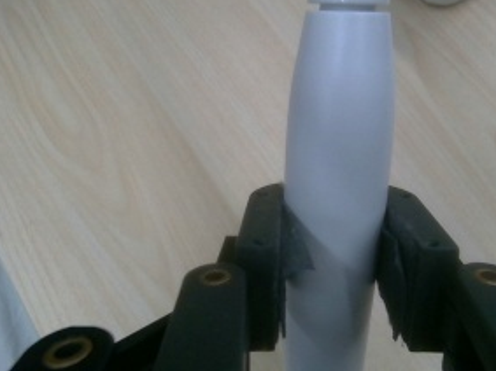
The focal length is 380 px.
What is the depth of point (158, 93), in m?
0.22
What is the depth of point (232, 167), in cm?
20.8
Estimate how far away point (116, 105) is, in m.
0.22
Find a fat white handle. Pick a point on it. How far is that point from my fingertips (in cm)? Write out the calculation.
Where the fingertips would meet: at (323, 211), depth ≈ 11.2 cm
Fat white handle: at (335, 196), depth ≈ 8.3 cm
Ahead = object depth - fingertip depth = 8.3 - 11.2 = -2.9 cm
Right of the fingertips ≈ 0.0 cm
Down from the fingertips ≈ -0.5 cm
Straight-line distance = √(ahead² + right² + down²) = √((-2.9)² + 0.0² + (-0.5)²) = 2.9 cm
